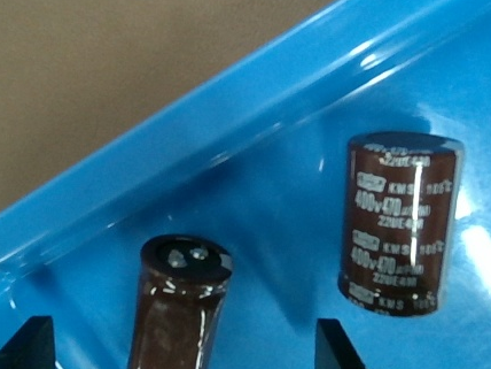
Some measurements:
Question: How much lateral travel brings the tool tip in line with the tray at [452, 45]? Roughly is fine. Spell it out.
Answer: Right eight centimetres

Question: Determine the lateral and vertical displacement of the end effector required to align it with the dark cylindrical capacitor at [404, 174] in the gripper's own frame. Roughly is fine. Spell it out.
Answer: Right six centimetres, up seven centimetres

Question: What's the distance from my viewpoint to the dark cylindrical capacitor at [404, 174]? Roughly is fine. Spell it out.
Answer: Eleven centimetres

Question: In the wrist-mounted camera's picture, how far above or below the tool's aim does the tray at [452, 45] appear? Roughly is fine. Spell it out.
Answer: Up ten centimetres

